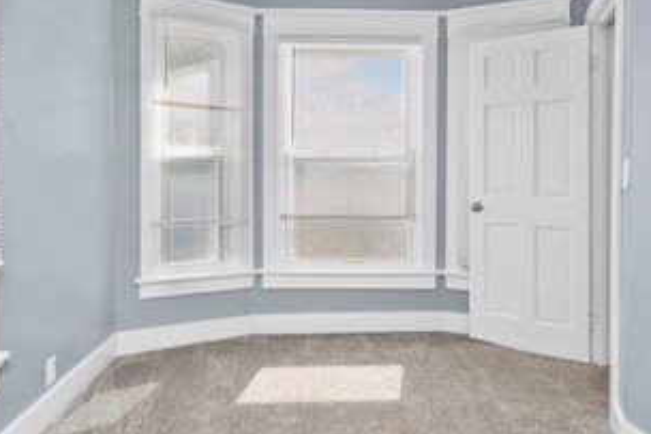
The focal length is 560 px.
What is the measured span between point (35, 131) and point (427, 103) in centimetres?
250

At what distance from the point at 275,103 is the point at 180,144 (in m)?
0.70

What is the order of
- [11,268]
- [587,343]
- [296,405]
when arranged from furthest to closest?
1. [587,343]
2. [296,405]
3. [11,268]

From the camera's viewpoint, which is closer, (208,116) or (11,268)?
(11,268)

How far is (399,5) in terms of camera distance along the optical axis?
12.4ft

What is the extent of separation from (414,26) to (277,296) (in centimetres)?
212

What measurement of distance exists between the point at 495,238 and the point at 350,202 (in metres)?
1.01

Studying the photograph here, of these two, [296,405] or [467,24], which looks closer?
[296,405]

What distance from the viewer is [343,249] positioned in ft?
13.2

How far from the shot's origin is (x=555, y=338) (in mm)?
3524

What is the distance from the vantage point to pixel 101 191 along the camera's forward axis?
3.19 metres

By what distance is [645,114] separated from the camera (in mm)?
2212

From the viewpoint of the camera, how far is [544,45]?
11.0 feet

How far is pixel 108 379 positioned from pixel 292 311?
1.29 m

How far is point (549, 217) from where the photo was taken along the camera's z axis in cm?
347

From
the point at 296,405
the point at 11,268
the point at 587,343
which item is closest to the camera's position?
the point at 11,268

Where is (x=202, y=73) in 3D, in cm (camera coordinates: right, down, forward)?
(-82, -97, 361)

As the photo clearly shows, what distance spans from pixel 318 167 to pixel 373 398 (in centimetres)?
163

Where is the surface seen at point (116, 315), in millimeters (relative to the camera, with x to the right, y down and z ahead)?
(-1291, 585, 3496)

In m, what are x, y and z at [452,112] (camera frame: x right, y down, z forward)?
(0.88, -0.75, 3.83)

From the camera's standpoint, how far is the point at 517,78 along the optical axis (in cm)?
352

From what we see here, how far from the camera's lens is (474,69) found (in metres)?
3.66

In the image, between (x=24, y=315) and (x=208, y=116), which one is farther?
(x=208, y=116)
